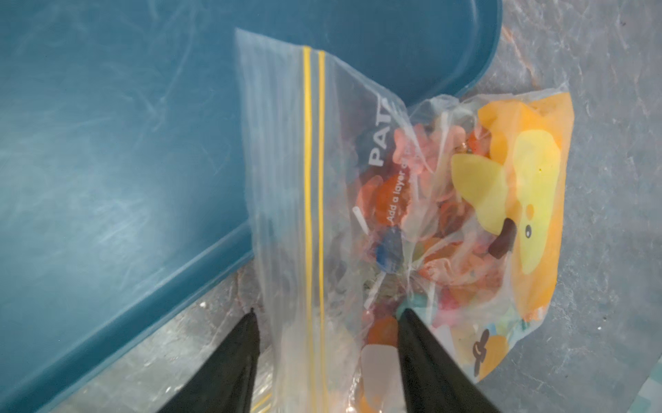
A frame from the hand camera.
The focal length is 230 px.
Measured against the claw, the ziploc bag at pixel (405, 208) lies right.
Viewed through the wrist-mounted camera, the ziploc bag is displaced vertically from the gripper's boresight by 1.6in up.
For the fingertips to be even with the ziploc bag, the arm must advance 0.9in.
